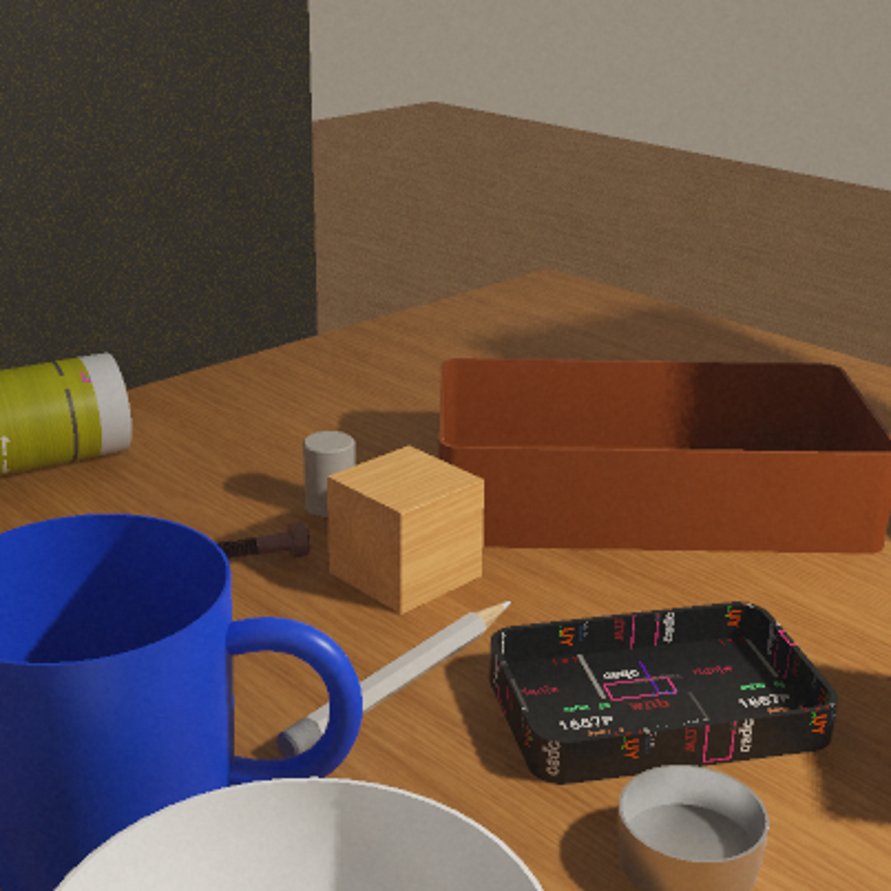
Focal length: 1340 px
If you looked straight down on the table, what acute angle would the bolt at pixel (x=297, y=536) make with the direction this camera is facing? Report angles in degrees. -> 71 degrees.
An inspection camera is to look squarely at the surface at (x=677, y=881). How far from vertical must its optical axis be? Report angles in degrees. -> 86 degrees.
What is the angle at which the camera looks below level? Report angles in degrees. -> 24 degrees.
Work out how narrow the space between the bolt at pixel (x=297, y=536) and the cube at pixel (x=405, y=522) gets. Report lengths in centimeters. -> 1.3 centimeters.
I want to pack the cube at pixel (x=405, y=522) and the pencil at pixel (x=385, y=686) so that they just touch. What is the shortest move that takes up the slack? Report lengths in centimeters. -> 2.6 centimeters.
